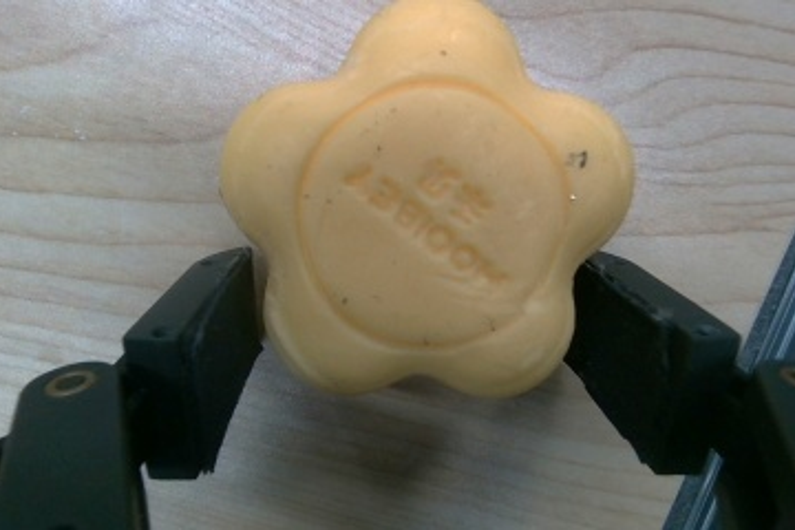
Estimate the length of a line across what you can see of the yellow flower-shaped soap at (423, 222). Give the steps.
True size ≈ 5.5 cm
Edge pixels: (269, 333), (589, 104)
Apparent size = √((589 - 269)² + (333 - 104)²) = 393 px
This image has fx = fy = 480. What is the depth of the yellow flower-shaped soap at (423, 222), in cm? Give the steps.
Distance = focal length × true size / apparent size = 480 × 5.5 / 393 = 6.7 cm
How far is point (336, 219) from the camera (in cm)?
6.4
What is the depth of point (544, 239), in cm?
6.4
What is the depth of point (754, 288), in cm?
10.9
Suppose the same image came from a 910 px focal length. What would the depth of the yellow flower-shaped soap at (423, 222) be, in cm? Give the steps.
Distance = focal length × true size / apparent size = 910 × 5.5 / 393 = 12.7 cm
